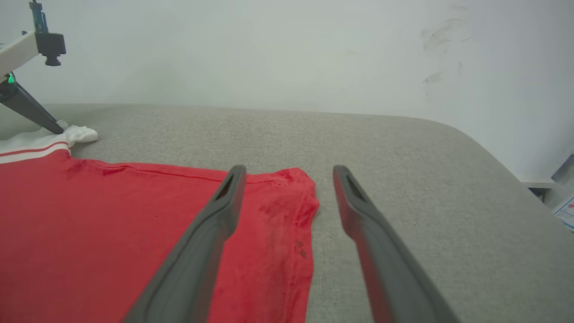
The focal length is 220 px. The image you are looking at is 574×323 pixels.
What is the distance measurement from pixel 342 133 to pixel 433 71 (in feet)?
1.130

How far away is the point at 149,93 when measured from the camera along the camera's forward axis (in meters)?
0.569

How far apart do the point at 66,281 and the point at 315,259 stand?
0.175m

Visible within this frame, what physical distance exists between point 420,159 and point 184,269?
290 millimetres

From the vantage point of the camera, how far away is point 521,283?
156mm

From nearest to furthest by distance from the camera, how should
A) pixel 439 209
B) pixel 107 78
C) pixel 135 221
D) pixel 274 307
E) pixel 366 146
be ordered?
pixel 274 307, pixel 135 221, pixel 439 209, pixel 366 146, pixel 107 78

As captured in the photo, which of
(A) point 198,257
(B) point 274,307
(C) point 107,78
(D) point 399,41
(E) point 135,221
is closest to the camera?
(A) point 198,257

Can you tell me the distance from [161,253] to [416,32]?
0.569 m

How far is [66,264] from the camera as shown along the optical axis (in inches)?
5.97

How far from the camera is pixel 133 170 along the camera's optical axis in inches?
9.01

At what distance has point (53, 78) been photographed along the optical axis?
0.566m

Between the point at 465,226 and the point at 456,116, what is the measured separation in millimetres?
472

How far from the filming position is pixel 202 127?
315 millimetres

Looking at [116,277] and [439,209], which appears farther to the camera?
[439,209]

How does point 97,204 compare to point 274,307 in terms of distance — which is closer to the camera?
point 274,307

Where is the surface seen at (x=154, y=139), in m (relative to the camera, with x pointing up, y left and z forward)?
(0.023, 0.169, 0.284)

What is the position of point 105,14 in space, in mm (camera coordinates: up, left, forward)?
(317, 398, 468)

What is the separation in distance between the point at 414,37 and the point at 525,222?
0.404 m

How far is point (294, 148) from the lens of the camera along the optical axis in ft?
0.897

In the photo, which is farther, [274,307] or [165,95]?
[165,95]

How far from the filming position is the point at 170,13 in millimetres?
461

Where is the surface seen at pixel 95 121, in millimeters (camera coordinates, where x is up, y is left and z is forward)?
(55, 291, 329)

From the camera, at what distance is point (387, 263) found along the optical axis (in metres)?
0.064
